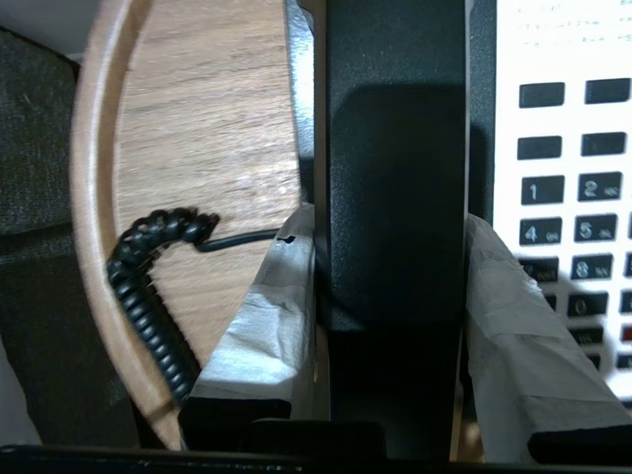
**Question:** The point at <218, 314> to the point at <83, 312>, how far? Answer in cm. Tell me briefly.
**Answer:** Best guess: 53.9 cm.

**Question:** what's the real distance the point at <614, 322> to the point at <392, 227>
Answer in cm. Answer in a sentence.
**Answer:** They're about 11.4 cm apart.

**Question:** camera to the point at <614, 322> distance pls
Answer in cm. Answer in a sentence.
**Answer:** I'd estimate 15.8 cm.

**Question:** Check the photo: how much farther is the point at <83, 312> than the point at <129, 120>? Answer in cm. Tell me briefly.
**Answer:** Just about 45.6 cm.

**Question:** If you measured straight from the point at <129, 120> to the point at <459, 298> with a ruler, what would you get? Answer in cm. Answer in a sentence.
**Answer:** It comes to 16.6 cm.

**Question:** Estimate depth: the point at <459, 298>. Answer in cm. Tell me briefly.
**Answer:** Somewhere near 11.0 cm.

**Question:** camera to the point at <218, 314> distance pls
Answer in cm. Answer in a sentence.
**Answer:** The point at <218, 314> sits about 21.1 cm away.

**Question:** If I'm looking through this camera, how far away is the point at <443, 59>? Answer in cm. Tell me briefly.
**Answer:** Roughly 10.8 cm.

